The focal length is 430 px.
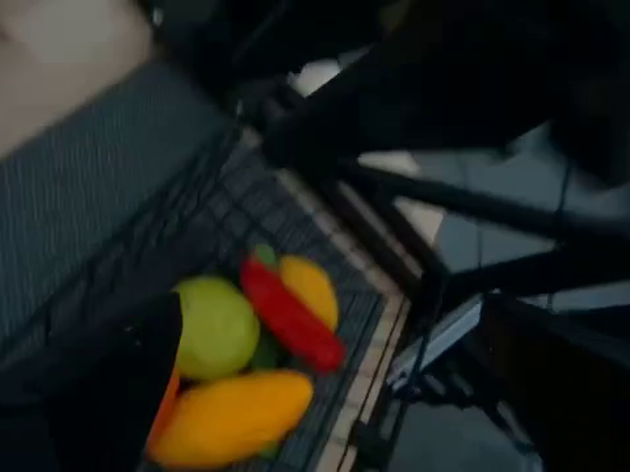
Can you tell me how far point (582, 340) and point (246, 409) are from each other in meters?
0.237

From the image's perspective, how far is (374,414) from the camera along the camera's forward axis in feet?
1.466

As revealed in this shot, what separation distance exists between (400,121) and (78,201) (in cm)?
27.0

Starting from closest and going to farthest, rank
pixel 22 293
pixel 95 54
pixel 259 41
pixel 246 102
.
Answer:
pixel 259 41 → pixel 22 293 → pixel 95 54 → pixel 246 102

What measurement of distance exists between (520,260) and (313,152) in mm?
363

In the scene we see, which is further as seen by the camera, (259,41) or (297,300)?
(297,300)

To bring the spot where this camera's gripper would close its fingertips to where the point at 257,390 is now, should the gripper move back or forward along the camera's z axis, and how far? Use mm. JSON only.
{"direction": "forward", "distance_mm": 173}

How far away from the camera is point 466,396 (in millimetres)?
612

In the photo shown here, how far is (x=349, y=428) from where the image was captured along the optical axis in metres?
0.421

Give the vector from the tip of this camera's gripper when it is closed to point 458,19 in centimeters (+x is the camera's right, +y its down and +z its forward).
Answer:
(3.1, -7.6, 0.0)

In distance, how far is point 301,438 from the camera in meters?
0.380

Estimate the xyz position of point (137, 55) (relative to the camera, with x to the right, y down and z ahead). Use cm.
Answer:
(-16.1, -16.3, 37.7)

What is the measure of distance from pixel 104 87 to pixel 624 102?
36.5 centimetres

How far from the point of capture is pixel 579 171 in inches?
4.66

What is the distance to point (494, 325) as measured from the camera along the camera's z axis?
102 millimetres

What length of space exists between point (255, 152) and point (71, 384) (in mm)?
389

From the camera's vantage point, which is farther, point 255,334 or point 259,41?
point 255,334

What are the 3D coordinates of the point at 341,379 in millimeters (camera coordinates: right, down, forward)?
(27, 146, 430)

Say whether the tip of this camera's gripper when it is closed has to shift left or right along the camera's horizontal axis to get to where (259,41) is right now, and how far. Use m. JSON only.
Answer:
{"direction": "left", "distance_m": 0.030}

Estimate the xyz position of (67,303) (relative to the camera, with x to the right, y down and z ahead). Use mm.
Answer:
(-173, 47, 288)

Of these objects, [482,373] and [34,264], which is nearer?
[34,264]

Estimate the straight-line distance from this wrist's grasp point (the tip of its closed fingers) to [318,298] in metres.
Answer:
0.253

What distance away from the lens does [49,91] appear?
320 millimetres

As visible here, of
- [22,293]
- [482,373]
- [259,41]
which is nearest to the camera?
[259,41]

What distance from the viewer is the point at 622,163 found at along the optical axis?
0.106m

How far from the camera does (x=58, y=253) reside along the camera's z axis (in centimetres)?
29.3

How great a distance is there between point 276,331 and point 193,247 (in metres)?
0.106
